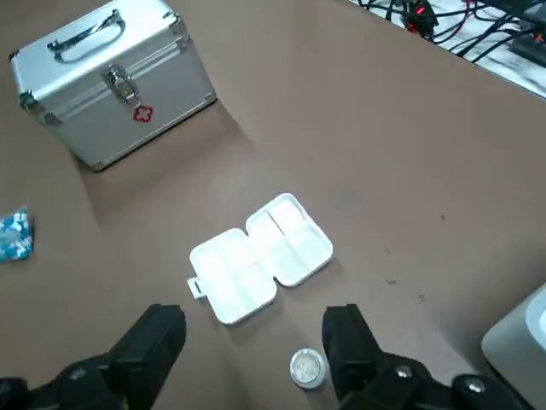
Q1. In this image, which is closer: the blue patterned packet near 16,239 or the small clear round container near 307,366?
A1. the small clear round container

